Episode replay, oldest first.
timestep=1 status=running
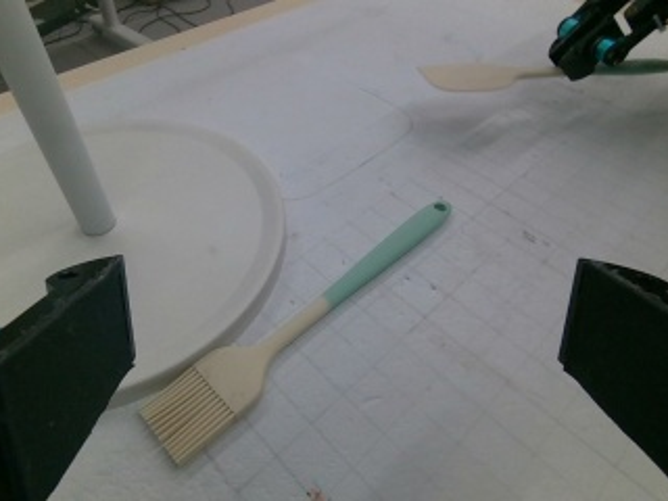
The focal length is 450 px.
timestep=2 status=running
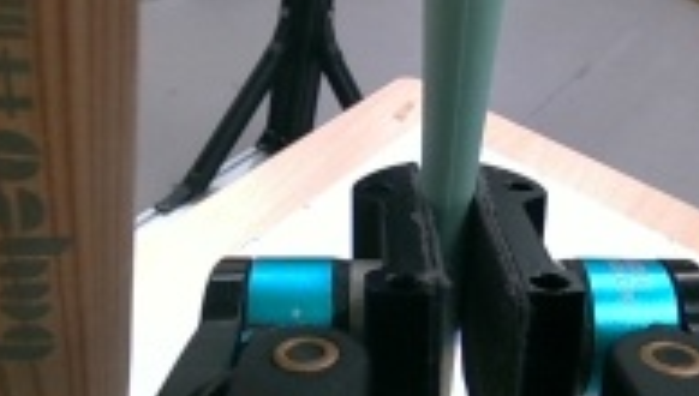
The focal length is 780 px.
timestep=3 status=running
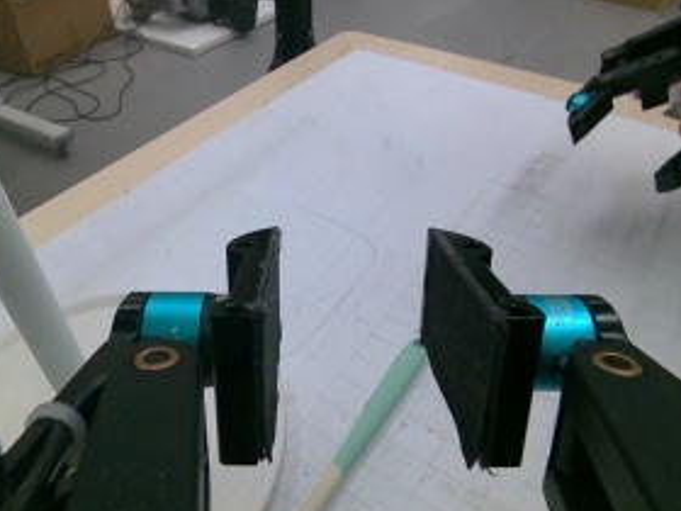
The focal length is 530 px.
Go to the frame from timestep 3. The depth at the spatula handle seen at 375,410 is 30.9 cm.
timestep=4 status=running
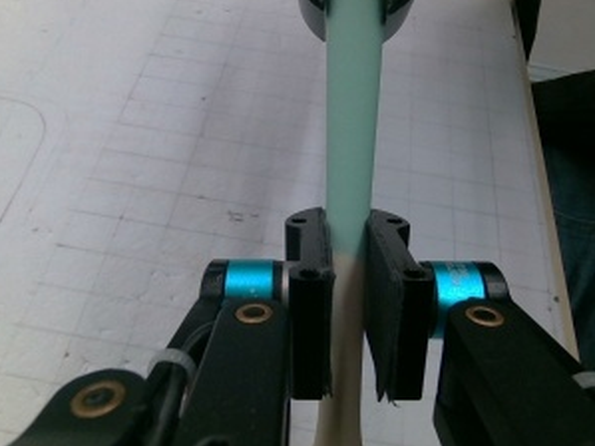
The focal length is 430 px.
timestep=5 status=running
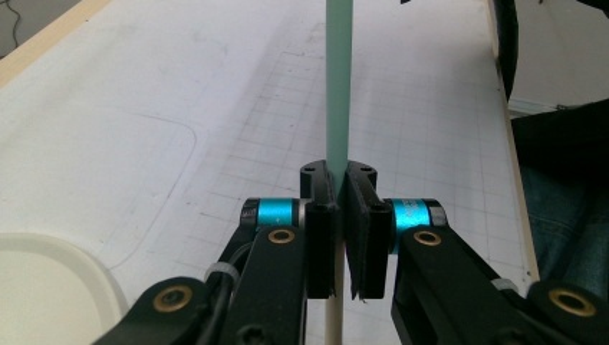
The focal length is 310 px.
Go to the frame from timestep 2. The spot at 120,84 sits 6.6 cm from the camera.
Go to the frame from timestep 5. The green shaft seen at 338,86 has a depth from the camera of 9.0 cm.
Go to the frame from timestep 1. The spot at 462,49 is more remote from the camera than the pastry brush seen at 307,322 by 21.6 cm.
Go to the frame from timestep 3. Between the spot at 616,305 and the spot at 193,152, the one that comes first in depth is the spot at 616,305.
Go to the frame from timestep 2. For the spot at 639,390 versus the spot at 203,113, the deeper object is the spot at 203,113.
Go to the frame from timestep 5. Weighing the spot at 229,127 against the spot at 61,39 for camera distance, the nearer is the spot at 229,127.
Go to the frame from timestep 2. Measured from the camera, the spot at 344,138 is 73.7 cm away.
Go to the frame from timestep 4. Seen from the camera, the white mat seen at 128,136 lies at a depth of 23.7 cm.
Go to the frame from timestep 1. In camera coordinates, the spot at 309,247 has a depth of 25.6 cm.
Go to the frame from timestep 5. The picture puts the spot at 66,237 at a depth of 22.6 cm.
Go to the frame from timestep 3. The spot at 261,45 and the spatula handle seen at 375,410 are 224.5 cm apart.
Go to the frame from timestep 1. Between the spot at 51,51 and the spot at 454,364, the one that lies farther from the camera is the spot at 51,51.
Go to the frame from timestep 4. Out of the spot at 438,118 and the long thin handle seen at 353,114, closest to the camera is the long thin handle seen at 353,114.
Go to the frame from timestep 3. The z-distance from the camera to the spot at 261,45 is 227.6 cm.
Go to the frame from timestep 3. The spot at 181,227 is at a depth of 42.6 cm.
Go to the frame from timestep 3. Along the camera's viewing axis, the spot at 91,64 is 208.5 cm out.
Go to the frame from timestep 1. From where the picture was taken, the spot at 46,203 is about 25.1 cm away.
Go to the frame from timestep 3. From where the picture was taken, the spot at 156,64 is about 210.3 cm away.
